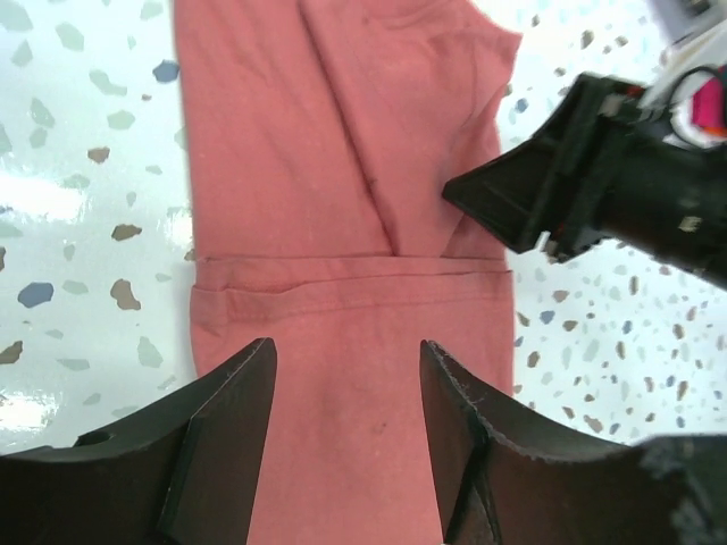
Is the spot at pixel <285, 191> at a shallower depth than the spot at pixel <82, 204>? -> No.
Need the farther of the shirt near <341, 170> and the spot at pixel <0, 330> from the camera. -> shirt near <341, 170>
The spot at pixel <99, 424> is how far from the camera in centimetres? Leave out the unit. -> 23.9
Tell me how far into the scene the spot at pixel <136, 293> sits, measured from the camera. [centimetres] Leave out the unit. -> 25.0
I'd like the distance from the camera to the spot at pixel <588, 234>. [centimetres] Leave out the unit. -> 25.1
Distance between the spot at pixel <588, 234> and the shirt near <341, 170> please
[centimetres] Leave out the unit. -> 16.5
How far back from the lens is the spot at pixel <32, 131> in centimetres? Leave out the unit. -> 23.0
The spot at pixel <32, 131> and the spot at pixel <99, 424>: distance in centimetres? Leave out the unit. -> 16.0
